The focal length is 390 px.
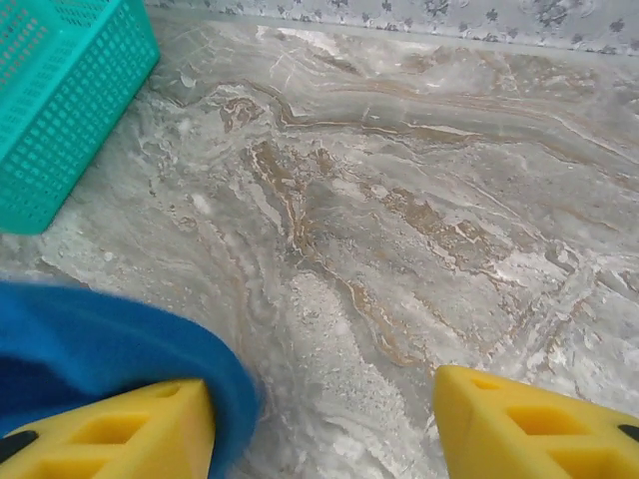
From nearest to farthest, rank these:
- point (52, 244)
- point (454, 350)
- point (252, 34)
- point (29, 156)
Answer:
1. point (454, 350)
2. point (29, 156)
3. point (52, 244)
4. point (252, 34)

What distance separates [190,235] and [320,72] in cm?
23.6

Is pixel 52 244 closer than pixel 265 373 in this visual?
No

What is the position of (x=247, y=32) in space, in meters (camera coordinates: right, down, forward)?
(-0.094, -0.266, 0.496)

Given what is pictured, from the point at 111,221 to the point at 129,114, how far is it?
5.78 inches

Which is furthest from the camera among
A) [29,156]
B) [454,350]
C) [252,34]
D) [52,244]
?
[252,34]

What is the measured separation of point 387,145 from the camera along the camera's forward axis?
0.395 metres

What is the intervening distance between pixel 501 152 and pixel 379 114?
127 mm

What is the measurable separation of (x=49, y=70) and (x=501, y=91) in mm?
589

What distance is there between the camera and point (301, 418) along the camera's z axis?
317 millimetres

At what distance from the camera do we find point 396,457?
294mm

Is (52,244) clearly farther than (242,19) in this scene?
No

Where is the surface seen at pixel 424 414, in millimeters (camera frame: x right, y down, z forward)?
(81, 136, 301)

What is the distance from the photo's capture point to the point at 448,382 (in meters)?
0.084

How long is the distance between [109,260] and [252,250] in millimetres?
160

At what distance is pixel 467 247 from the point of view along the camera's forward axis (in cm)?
34.1

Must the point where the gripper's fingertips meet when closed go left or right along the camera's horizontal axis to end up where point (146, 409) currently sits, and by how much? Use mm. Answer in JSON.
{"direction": "left", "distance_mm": 33}

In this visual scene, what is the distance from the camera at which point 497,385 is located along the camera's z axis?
0.078 metres

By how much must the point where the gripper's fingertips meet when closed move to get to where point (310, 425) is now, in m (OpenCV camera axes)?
(-0.010, 0.115, 0.221)

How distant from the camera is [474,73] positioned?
0.406m

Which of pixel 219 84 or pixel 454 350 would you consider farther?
pixel 219 84

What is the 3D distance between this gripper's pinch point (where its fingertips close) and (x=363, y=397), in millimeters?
242

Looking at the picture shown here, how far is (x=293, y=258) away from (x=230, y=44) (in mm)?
308

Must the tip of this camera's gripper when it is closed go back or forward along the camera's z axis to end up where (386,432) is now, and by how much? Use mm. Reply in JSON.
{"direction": "forward", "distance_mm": 208}

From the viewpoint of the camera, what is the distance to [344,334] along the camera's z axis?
0.335 meters

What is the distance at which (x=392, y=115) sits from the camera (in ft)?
1.335

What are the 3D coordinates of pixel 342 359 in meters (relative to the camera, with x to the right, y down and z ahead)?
(0.019, 0.101, 0.328)
